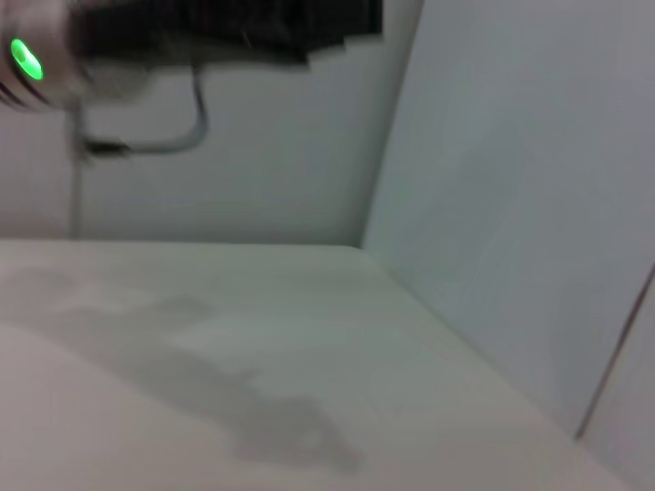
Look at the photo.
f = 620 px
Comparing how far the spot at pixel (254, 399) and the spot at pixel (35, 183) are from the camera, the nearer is the spot at pixel (254, 399).
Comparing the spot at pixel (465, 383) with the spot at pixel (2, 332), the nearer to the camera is the spot at pixel (2, 332).
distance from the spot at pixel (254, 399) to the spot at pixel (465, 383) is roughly 21.5 cm
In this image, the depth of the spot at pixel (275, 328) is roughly 62.1 cm.
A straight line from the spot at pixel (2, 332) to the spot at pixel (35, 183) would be 22.9 cm long.
